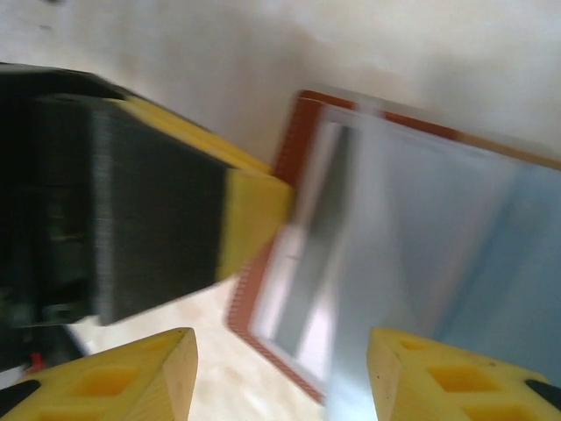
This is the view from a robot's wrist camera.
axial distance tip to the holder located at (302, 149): 2.1 in
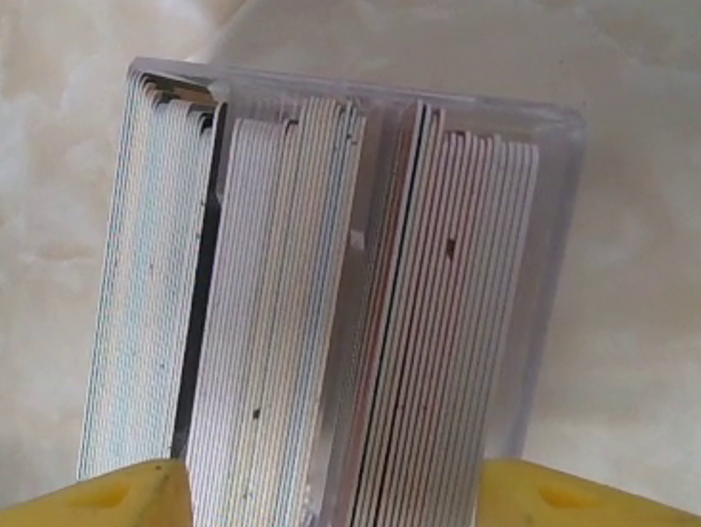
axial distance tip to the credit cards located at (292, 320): 1.1 in
